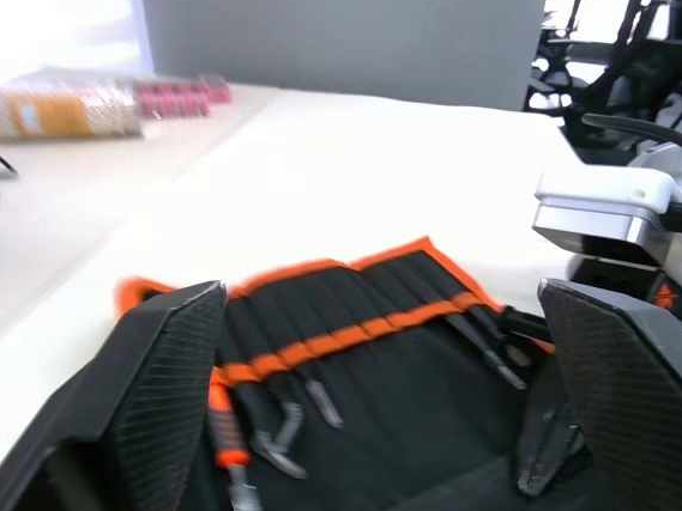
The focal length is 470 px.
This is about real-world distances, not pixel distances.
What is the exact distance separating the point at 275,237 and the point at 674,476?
286 millimetres

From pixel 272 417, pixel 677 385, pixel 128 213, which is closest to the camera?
pixel 677 385

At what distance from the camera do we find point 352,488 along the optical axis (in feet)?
0.589

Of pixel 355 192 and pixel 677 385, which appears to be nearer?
pixel 677 385

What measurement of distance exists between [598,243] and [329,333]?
0.438ft

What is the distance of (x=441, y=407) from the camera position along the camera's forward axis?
0.211 m

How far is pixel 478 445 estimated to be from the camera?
196mm

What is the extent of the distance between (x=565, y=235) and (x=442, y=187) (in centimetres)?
24.2

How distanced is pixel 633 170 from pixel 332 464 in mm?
163

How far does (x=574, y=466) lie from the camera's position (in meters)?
0.188

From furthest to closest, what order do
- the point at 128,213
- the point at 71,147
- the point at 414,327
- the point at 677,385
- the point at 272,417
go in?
the point at 71,147 > the point at 128,213 > the point at 414,327 > the point at 272,417 > the point at 677,385

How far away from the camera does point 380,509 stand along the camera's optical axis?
0.565 feet

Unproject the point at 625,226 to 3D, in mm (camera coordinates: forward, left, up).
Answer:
(171, -104, 11)

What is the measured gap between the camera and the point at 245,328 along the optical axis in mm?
244

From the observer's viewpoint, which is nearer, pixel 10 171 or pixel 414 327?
pixel 414 327

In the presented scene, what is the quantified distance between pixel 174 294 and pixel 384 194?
330mm

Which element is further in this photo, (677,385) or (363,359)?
(363,359)

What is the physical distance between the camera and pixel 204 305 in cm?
8.8

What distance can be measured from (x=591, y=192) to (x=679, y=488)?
0.453 feet

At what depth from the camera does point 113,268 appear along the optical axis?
28.8cm

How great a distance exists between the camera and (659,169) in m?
0.213

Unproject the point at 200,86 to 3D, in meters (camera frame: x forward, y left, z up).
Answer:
(0.609, 0.183, 0.220)

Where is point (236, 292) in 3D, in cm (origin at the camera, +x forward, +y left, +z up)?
(27.1, 6.0, -2.1)
